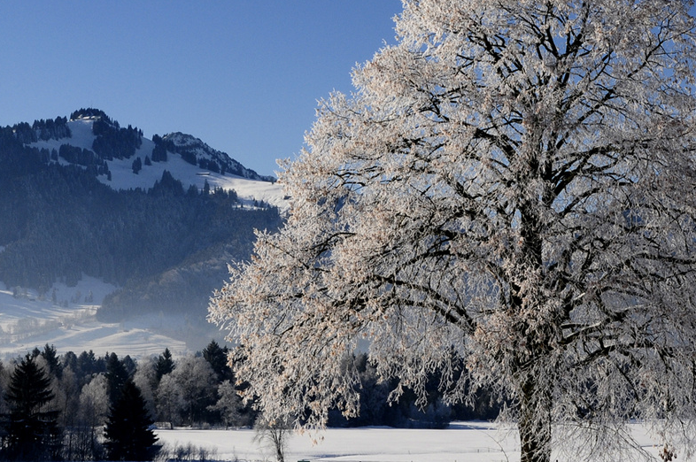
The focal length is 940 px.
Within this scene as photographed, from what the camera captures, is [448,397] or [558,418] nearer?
[558,418]

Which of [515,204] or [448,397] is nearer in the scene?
[515,204]

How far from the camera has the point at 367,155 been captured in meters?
21.0

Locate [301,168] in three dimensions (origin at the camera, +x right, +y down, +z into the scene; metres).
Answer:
(-1.06, -1.44, 21.50)

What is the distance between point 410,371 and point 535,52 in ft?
25.5

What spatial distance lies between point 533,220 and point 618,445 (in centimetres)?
506

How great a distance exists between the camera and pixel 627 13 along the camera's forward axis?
20007 millimetres

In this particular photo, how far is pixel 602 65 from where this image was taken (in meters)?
20.4

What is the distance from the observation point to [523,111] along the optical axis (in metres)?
19.9

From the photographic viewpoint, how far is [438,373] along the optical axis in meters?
22.7

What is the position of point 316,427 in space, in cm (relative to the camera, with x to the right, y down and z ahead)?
(-72, 451, 2192)

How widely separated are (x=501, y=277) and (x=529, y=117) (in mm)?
3409

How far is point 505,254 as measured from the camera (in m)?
19.6

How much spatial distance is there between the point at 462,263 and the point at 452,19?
542cm

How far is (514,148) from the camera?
20.4m

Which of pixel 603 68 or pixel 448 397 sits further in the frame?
pixel 448 397

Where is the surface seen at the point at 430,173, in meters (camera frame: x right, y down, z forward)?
(1.85, -1.29, 20.98)

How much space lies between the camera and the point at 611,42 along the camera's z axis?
20.0m

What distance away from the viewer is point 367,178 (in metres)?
21.5

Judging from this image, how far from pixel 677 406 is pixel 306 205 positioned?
29.6ft

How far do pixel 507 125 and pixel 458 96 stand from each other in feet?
4.11
